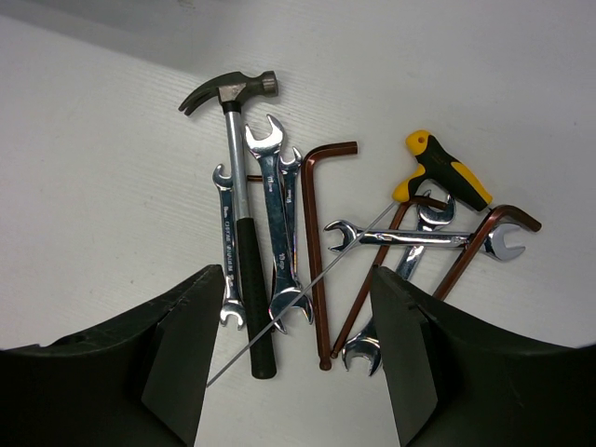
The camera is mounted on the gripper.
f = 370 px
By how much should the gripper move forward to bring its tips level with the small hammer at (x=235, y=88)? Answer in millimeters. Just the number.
186

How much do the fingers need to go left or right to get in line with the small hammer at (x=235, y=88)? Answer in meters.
left 0.048

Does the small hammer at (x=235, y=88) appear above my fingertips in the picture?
yes

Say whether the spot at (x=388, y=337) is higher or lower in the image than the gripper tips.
lower

